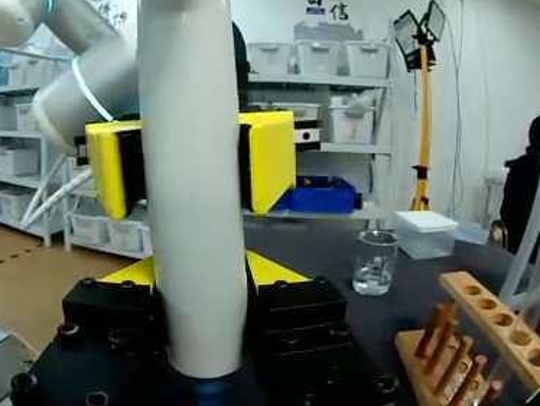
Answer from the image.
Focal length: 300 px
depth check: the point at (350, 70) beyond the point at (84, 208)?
no
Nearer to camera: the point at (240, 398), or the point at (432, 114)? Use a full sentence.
Of the point at (240, 398) and the point at (432, 114), the lower depth value goes to the point at (240, 398).
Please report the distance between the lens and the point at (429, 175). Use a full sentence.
The distance between the lens and the point at (429, 175) is 238cm.
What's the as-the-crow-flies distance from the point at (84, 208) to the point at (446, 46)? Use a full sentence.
The straight-line distance between the point at (84, 208) and the point at (446, 46) is 347cm.
